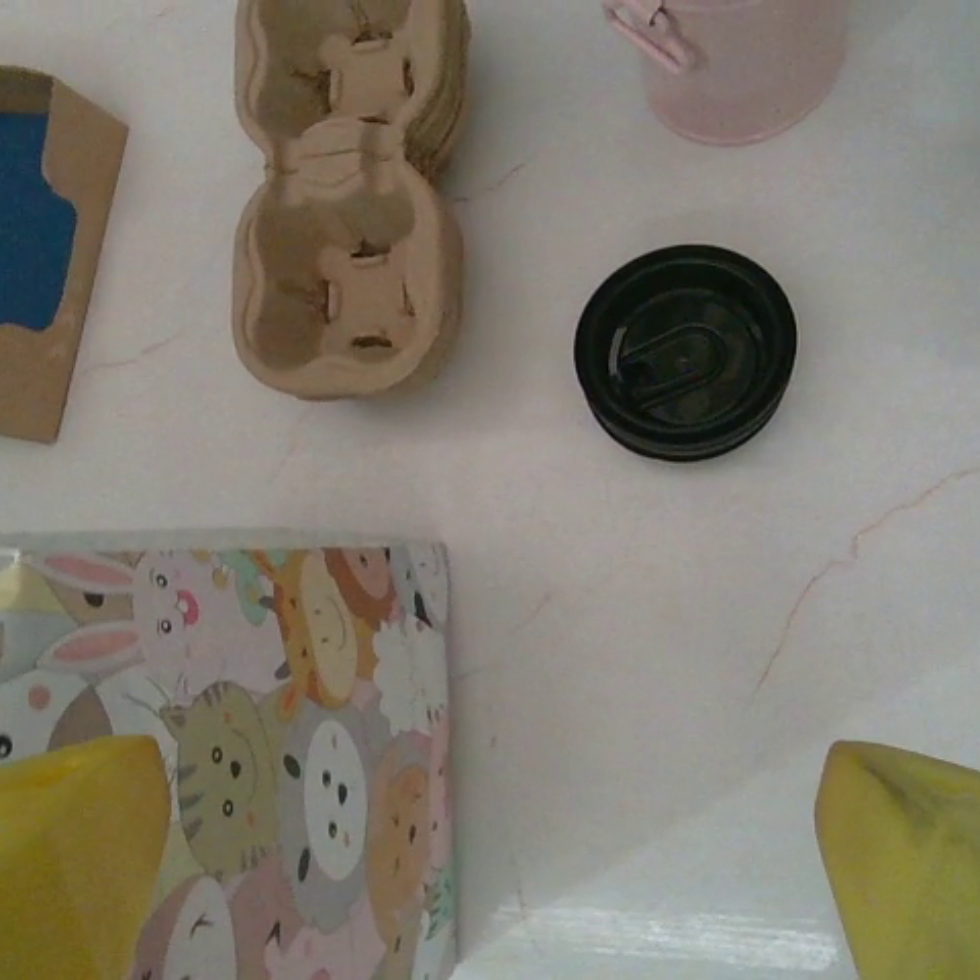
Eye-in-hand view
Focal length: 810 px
**Question:** Along the approach axis only, how far from the fingertips to the brown cardboard carrier seen at x=352, y=86, in inches? Leave out the unit.
**Answer:** 15.0

**Question:** How far should the end effector advance along its axis to be level with the pink cup seen at x=738, y=70, in inches? Leave out the unit.
**Answer:** 11.5

**Question:** What move in the plane perpendicular to the gripper's axis makes the tool tip face the pink cup seen at x=738, y=70 head-on, in inches? Leave out the unit. Count right and up as positive.
**Answer:** (3.9, 3.1)

**Question:** The brown cardboard carrier seen at x=352, y=86 — how much sideways and how much up or down to line up, in inches? Leave out the unit. Positive means right and up.
**Answer:** (-2.8, 2.9)

